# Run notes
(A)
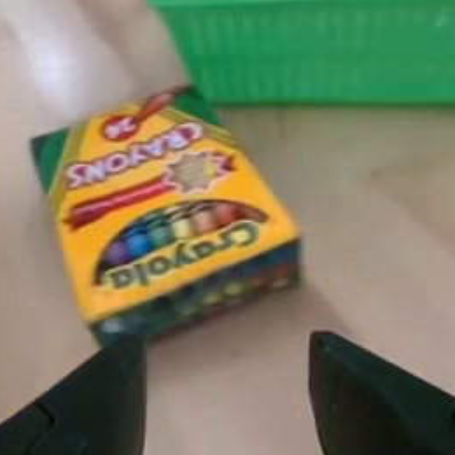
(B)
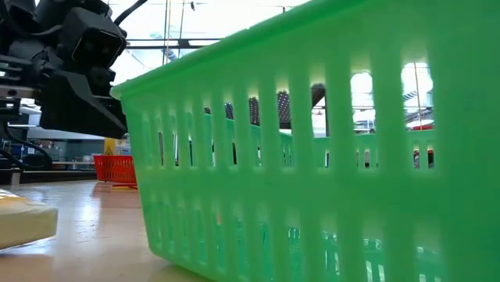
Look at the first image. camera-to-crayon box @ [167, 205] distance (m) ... 0.194
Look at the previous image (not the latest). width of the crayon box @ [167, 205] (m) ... 0.071
